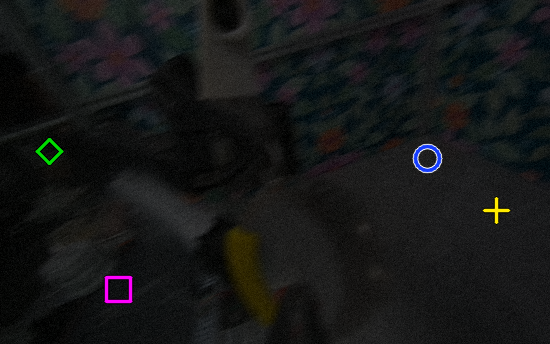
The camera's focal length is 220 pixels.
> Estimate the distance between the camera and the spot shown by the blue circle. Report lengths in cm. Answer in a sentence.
Seen from the camera, the spot shown by the blue circle lies at a depth of 64.6 centimetres.
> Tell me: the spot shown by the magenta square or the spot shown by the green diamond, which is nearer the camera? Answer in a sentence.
Of the spot shown by the magenta square and the spot shown by the green diamond, nearest the camera position is the spot shown by the magenta square.
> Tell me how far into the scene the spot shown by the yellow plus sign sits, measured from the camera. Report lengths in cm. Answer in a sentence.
In this image, the depth of the spot shown by the yellow plus sign is roughly 44.0 centimetres.
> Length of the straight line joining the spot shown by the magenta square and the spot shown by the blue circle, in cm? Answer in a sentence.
The actual distance between the spot shown by the magenta square and the spot shown by the blue circle is close to 93.1 centimetres.
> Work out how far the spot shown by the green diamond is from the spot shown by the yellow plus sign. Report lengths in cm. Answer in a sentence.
distance from the spot shown by the green diamond to the spot shown by the yellow plus sign is roughly 118.9 centimetres
